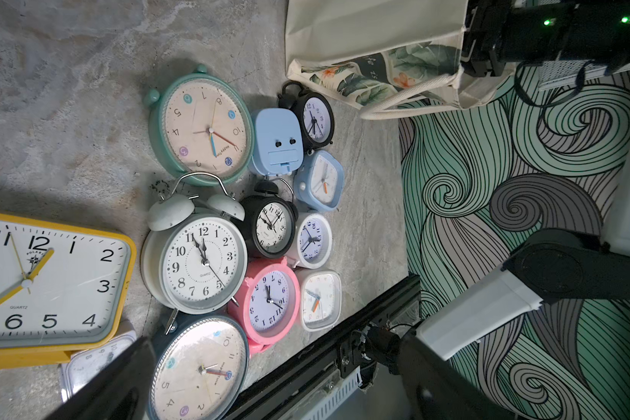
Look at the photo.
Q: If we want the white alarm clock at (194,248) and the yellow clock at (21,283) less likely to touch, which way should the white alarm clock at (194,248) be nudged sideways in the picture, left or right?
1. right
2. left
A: 1
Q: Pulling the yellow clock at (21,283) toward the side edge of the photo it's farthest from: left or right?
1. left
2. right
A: 2
